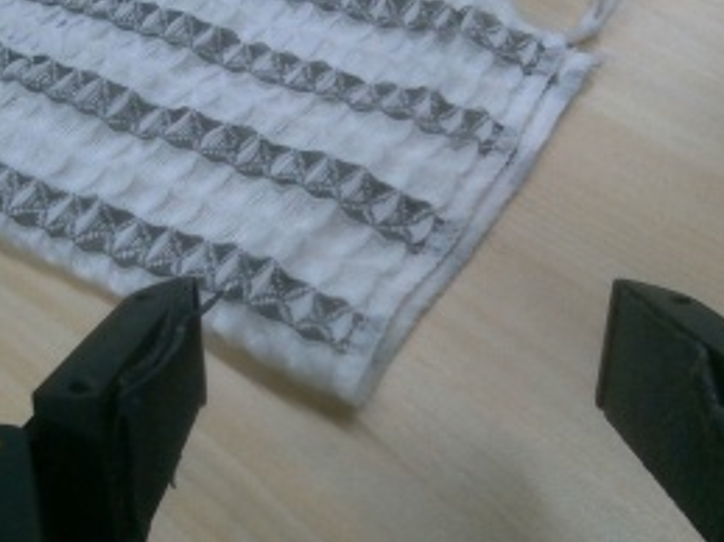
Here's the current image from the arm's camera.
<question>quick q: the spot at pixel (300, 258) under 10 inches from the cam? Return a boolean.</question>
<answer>True</answer>
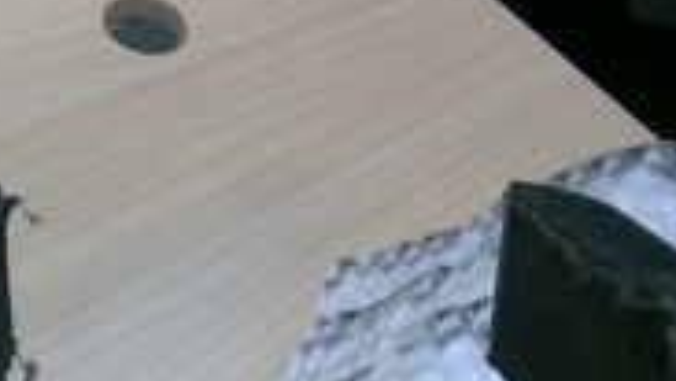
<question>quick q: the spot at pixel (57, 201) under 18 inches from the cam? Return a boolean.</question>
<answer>True</answer>
